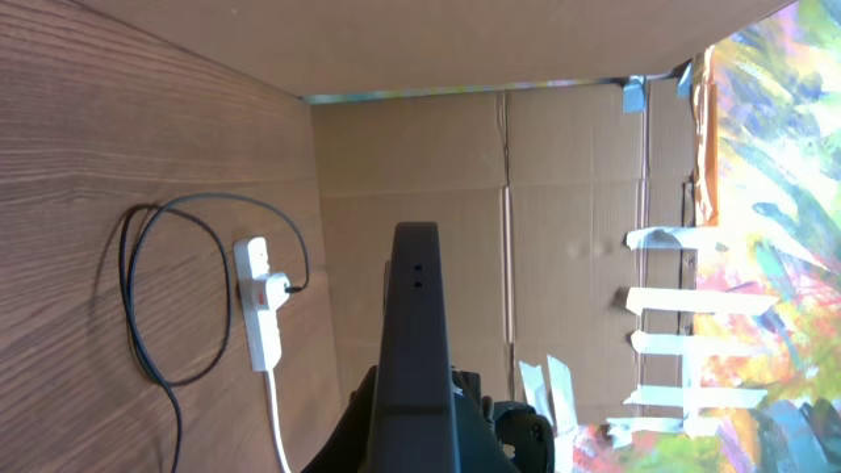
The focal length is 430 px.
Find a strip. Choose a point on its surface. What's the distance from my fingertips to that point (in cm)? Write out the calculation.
Where the fingertips would meet: pixel (417, 388), depth ~ 9.5 cm
Strip: pixel (647, 297), depth ~ 99.2 cm
Ahead = object depth - fingertip depth = 99.2 - 9.5 = 89.7 cm
Right of the fingertips ~ 52.8 cm
Down from the fingertips ~ 10.7 cm
Total distance = sqrt(ahead**2 + right**2 + down**2) = sqrt(89.7**2 + 52.8**2 + 10.7**2) = 104.6 cm
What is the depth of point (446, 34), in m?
0.561
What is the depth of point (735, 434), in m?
1.031
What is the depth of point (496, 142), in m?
0.962
